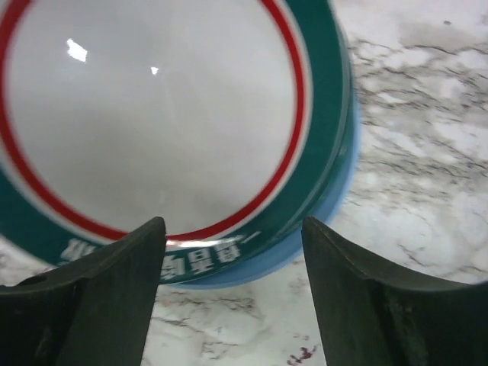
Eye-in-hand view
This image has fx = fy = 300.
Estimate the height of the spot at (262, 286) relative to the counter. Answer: Roughly 0 mm.
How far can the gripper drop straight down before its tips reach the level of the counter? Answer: Roughly 81 mm.
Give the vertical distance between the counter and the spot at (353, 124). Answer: Roughly 42 mm.
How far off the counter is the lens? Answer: Roughly 230 mm.
